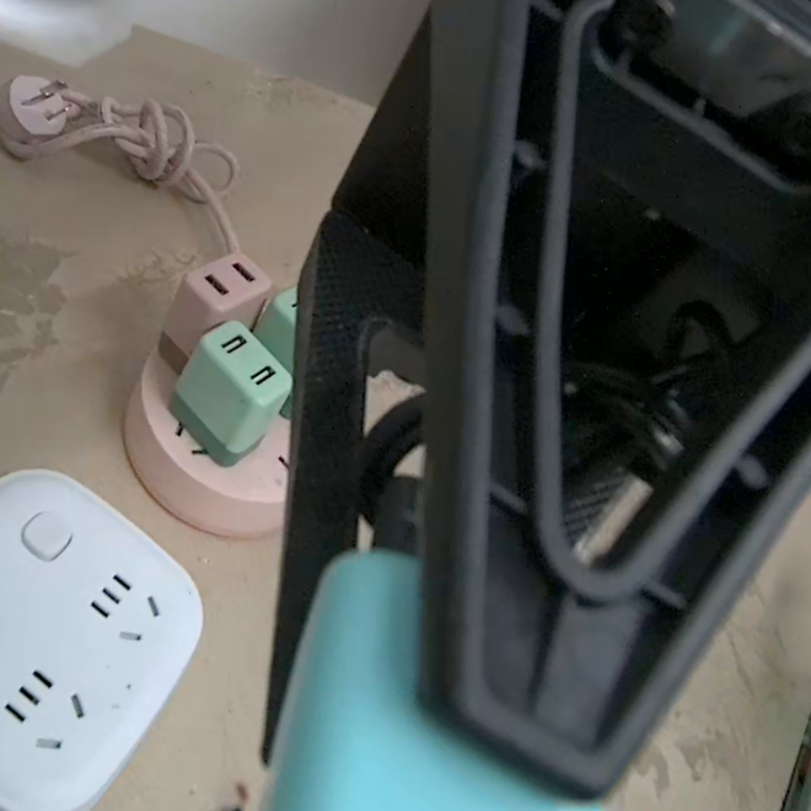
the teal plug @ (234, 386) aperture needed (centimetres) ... 5
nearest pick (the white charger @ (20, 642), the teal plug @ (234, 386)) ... white charger
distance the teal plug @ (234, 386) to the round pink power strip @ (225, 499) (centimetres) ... 5
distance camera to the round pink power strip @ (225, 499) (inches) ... 14
